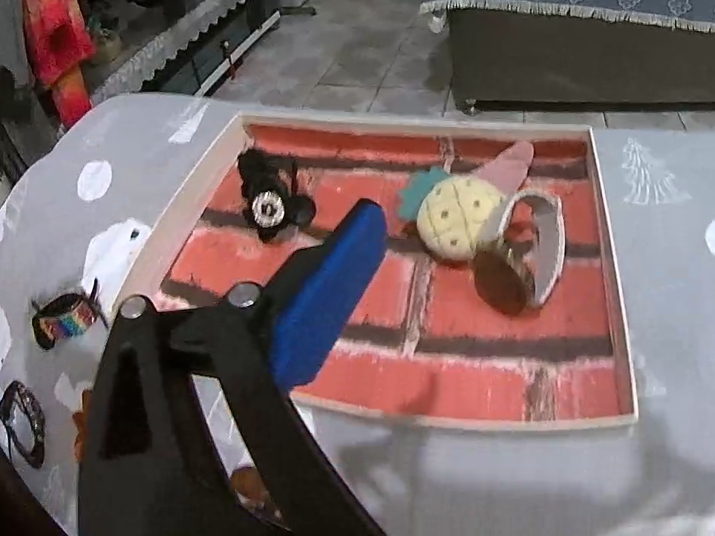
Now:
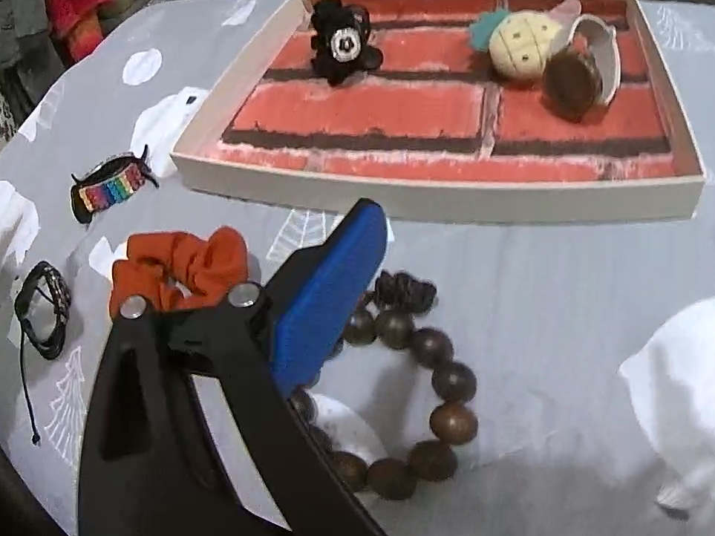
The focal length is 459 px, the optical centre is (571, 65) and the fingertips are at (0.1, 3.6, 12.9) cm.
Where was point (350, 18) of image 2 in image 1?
[273, 177]
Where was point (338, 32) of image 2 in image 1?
[260, 196]
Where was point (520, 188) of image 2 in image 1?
[432, 425]
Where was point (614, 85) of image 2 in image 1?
[554, 273]
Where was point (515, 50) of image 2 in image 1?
[443, 232]
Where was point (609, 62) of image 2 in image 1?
[552, 242]
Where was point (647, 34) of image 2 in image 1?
[601, 197]
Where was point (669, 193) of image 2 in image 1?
[591, 435]
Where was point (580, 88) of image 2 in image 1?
[510, 292]
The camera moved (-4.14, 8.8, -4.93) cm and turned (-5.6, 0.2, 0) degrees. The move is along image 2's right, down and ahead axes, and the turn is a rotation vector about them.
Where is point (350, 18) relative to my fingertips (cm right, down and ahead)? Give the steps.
In image 1: (273, 177)
Lens distortion: too large to triangulate
Depth ≈ 31.0 cm
Right of the camera ≈ -16.3 cm
Down from the camera ≈ -3.5 cm
Offset = (right, down, depth) − fingertips = (-16.3, -3.5, 31.0) − (0.1, 3.6, 12.9) = (-16.4, -7.1, 18.1) cm
Between the fingers? no
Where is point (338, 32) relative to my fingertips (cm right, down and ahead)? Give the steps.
In image 1: (260, 196)
Lens distortion: too large to triangulate
Depth ≈ 30.2 cm
Right of the camera ≈ -16.9 cm
Down from the camera ≈ -2.4 cm
Offset = (right, down, depth) − fingertips = (-16.9, -2.4, 30.2) − (0.1, 3.6, 12.9) = (-17.0, -6.0, 17.3) cm
Between the fingers? no
